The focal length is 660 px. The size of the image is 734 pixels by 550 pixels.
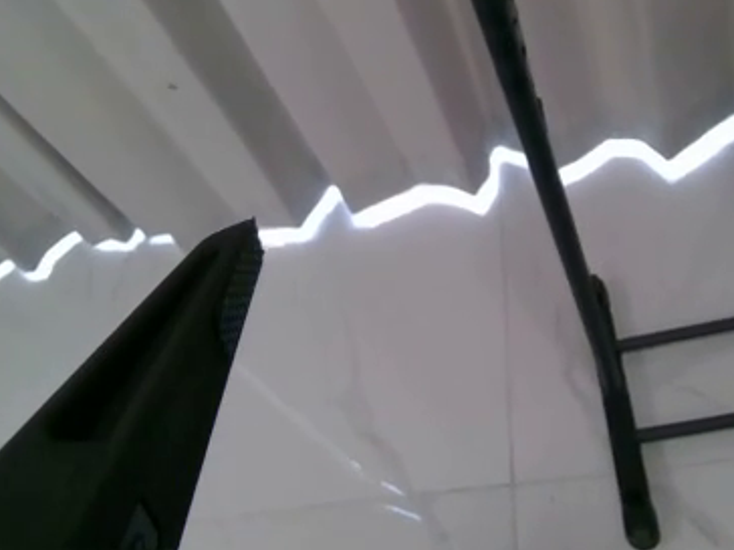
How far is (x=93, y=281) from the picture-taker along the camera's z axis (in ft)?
4.600

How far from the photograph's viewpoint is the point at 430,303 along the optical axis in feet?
3.428

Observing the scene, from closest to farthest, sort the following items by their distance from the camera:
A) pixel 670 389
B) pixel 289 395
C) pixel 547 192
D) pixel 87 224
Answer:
pixel 547 192 < pixel 670 389 < pixel 289 395 < pixel 87 224

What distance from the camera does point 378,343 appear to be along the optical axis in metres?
1.045

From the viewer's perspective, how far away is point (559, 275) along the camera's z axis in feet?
3.201

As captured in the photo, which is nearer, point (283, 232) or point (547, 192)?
point (547, 192)

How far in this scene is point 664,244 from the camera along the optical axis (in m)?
0.935

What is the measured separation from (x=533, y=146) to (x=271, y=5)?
22.17 inches

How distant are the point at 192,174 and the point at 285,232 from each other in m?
0.191

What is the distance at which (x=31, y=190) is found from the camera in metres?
1.357

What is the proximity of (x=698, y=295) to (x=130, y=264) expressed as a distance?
106.8 centimetres

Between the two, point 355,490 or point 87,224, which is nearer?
point 355,490

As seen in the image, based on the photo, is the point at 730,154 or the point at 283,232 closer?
the point at 730,154

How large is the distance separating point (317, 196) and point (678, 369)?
27.69 inches

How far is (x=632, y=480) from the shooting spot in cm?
74.1

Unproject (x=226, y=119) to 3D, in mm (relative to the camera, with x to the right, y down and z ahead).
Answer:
(-220, -251, 1087)

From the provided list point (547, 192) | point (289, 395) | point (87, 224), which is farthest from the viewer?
point (87, 224)

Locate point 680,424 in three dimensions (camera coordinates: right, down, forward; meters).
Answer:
(0.393, 0.188, 0.780)

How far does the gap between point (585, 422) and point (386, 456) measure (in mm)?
281

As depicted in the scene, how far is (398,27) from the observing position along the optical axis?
92.9 cm

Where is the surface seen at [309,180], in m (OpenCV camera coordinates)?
(-0.099, -0.174, 1.219)

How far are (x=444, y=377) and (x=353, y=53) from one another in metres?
0.499

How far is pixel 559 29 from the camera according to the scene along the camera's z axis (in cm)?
91.9
